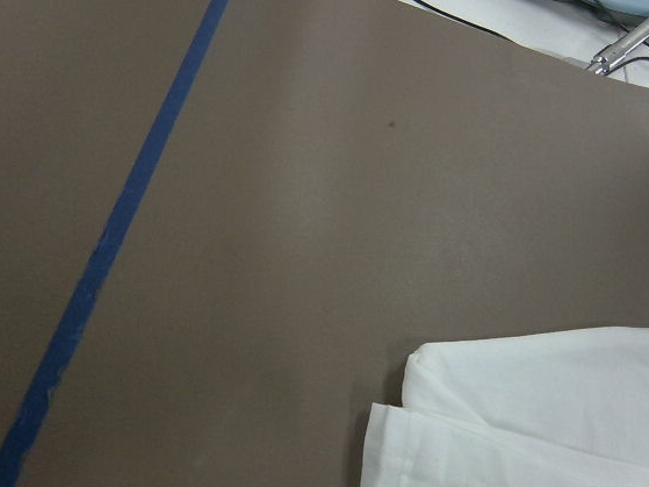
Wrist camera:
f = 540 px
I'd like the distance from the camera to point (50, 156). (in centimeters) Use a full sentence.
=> The distance between the lens and point (50, 156) is 25.3 centimeters.
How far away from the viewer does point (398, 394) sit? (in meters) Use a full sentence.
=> Point (398, 394) is at a depth of 0.246 meters.
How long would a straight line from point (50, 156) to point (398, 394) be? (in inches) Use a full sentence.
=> The distance of point (50, 156) from point (398, 394) is about 7.7 inches.
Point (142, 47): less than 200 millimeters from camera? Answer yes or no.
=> No.
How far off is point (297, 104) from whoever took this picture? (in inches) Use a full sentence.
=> From the lens, point (297, 104) is about 12.2 inches away.
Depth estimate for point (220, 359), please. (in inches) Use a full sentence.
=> The distance from the camera to point (220, 359) is 9.1 inches.
